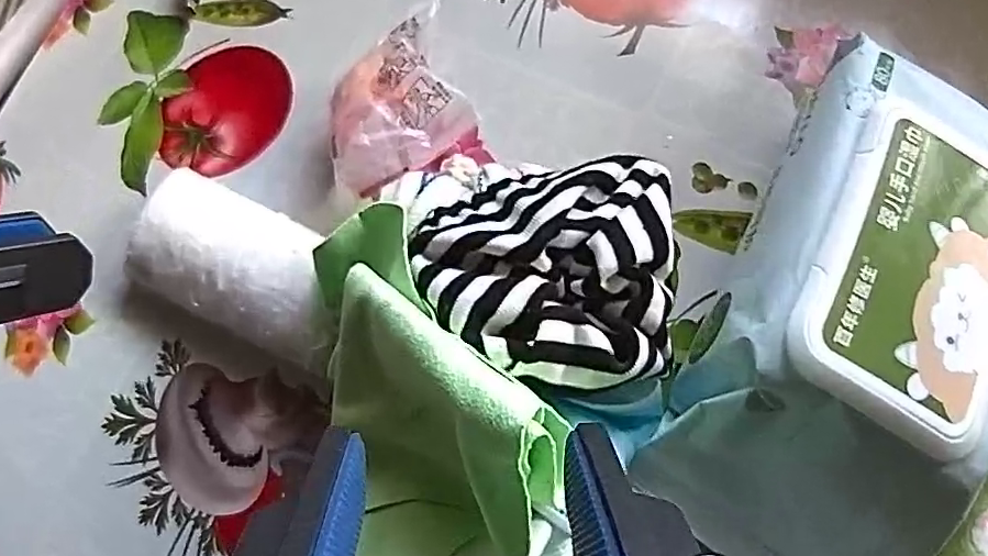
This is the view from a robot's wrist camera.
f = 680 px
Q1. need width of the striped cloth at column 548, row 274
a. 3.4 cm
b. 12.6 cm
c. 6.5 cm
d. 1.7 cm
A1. c

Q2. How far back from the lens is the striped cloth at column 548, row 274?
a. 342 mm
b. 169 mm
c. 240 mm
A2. b

